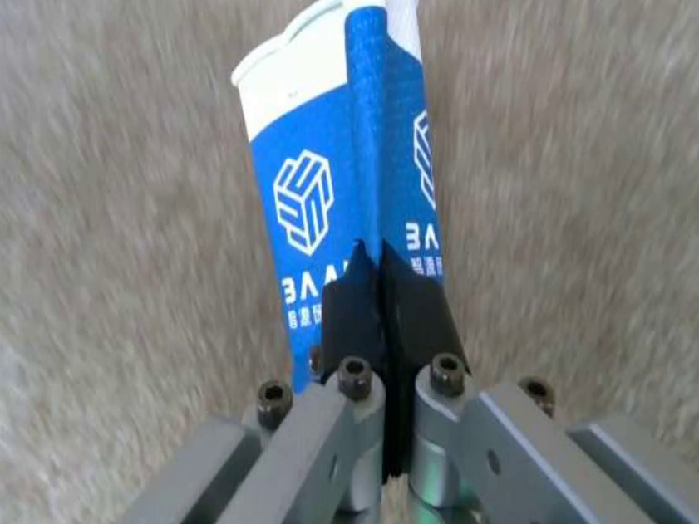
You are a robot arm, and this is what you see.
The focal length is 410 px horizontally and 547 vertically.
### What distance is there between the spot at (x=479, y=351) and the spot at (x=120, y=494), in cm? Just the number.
21.6

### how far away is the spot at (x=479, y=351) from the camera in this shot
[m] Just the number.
0.213

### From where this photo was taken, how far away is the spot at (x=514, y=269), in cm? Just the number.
21.6

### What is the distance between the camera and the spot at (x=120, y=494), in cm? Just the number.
23.3

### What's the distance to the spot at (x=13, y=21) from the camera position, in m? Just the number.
0.296

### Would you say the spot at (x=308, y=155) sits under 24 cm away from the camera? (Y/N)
Y.

